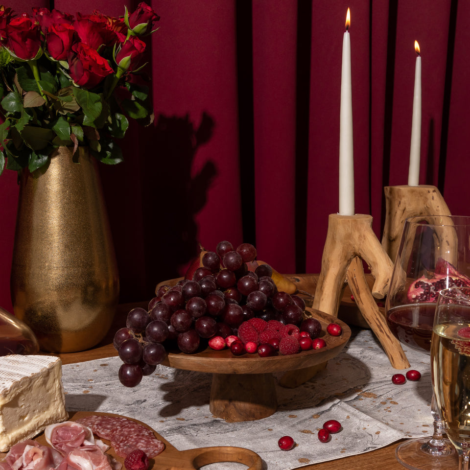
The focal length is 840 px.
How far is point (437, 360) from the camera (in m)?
0.813
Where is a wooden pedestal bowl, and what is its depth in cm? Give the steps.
Pixel: (256, 373)
Endpoints: (162, 363), (347, 341)
Span in the image = √((347 - 162)² + (363 - 341)²) = 186 px
Real span ≈ 21.7 cm
Depth = focal length · real span / span in the image = 840 · 21.7 / 186 = 98.0 cm
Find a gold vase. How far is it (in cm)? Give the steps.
Pixel: (64, 254)
Endpoints: (61, 147), (67, 351)
Span in the image = √((67 - 61)² + (351 - 147)²) = 204 px
Real span ≈ 27.7 cm
Depth = focal length · real span / span in the image = 840 · 27.7 / 204 = 114.1 cm
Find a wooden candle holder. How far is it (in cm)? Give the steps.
Pixel: (351, 271)
Endpoints: (335, 214), (396, 368)
Span in the image = √((396 - 335)² + (368 - 214)²) = 166 px
Real span ≈ 22.7 cm
Depth = focal length · real span / span in the image = 840 · 22.7 / 166 = 114.9 cm
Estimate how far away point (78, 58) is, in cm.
106.6
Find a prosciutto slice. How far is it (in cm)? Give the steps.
Pixel: (71, 437)
Endpoints: (44, 432), (108, 446)
Span in the image = √((108 - 44)² + (446 - 432)²) = 66 px
Real span ≈ 7.0 cm
Depth = focal length · real span / span in the image = 840 · 7.0 / 66 = 89.1 cm
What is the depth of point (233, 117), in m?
1.453
